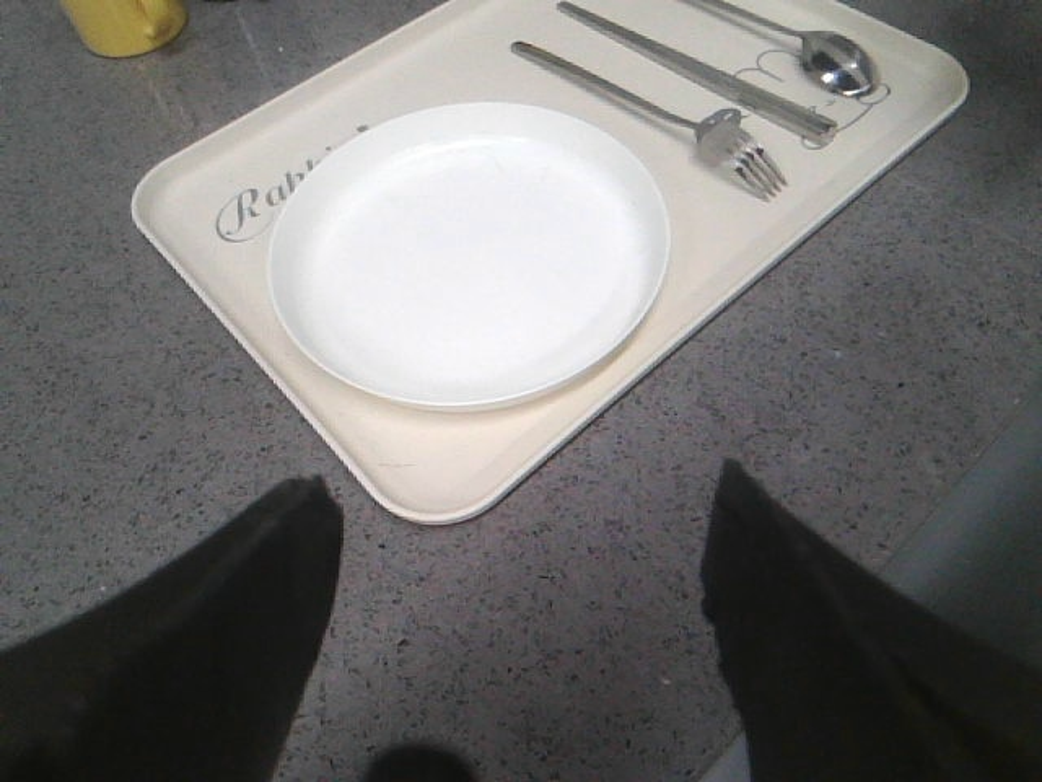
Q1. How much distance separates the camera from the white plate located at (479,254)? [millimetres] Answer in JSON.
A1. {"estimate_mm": 380}

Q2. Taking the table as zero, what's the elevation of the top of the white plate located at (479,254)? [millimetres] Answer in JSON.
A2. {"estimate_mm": 20}

